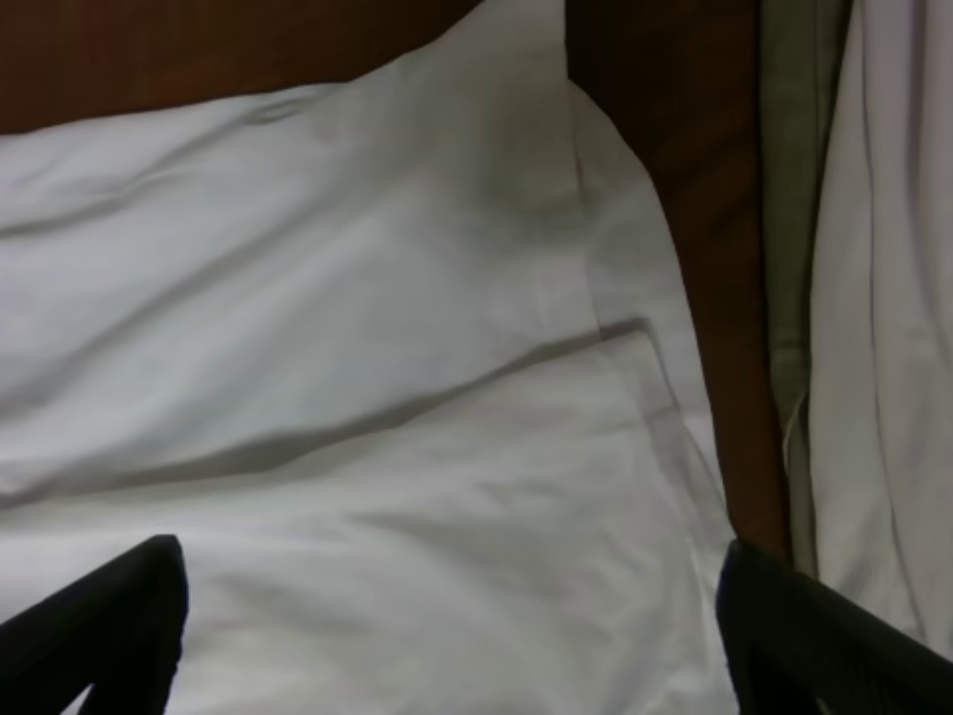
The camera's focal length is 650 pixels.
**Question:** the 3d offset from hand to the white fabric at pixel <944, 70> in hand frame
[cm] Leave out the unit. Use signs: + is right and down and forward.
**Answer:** [15.6, -6.9, 15.2]

